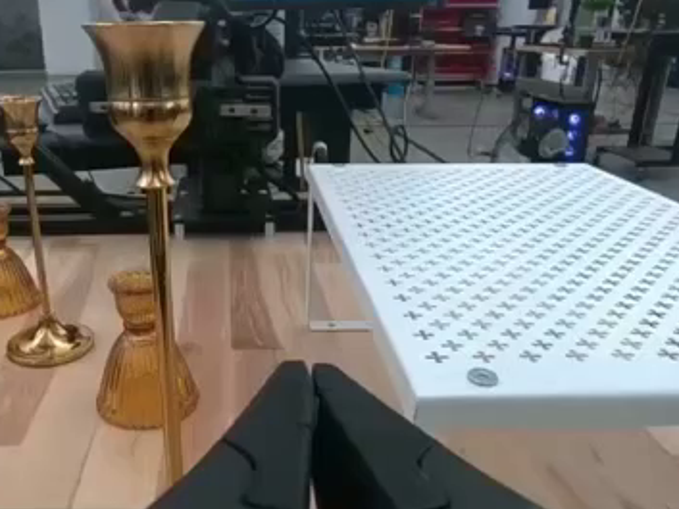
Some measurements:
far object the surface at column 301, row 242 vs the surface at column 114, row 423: the surface at column 301, row 242
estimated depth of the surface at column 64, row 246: 675 mm
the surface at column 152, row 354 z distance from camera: 385 mm
